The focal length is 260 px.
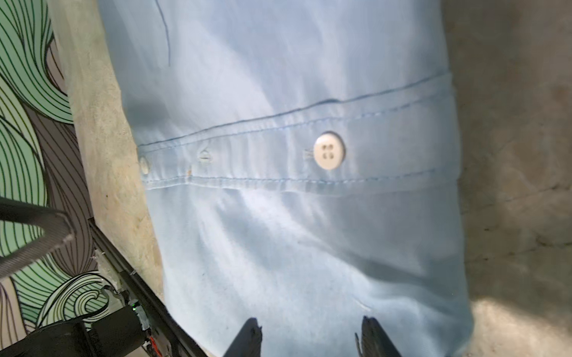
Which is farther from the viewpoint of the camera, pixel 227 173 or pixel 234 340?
pixel 227 173

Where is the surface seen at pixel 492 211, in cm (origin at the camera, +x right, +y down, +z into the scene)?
(7.3, 1.1, 8.5)

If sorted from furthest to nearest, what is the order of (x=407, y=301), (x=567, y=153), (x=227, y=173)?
(x=227, y=173), (x=407, y=301), (x=567, y=153)

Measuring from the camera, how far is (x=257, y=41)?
94 mm

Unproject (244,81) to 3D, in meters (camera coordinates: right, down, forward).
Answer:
(-0.016, -0.036, 0.104)

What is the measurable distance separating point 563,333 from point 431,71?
9.4 centimetres

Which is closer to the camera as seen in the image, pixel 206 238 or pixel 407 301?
pixel 407 301

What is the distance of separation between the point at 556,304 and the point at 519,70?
0.073 metres

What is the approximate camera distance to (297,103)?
90mm

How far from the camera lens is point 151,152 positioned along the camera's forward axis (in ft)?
0.605

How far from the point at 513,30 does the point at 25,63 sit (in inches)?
27.56

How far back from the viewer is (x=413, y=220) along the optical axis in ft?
0.261

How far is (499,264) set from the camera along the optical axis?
86 millimetres

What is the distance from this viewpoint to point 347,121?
78 mm

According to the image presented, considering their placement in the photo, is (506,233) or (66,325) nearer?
(506,233)

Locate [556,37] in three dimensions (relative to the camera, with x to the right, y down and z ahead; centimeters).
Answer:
(7.6, -3.8, 6.7)

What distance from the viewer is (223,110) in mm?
119

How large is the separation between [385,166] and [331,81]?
29mm

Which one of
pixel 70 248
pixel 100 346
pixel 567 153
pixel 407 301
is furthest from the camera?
pixel 70 248

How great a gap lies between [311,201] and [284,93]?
3.8cm

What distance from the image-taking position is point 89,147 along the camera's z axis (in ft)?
1.591

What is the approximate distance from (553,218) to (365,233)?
0.192 ft

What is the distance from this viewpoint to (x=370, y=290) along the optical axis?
97 mm
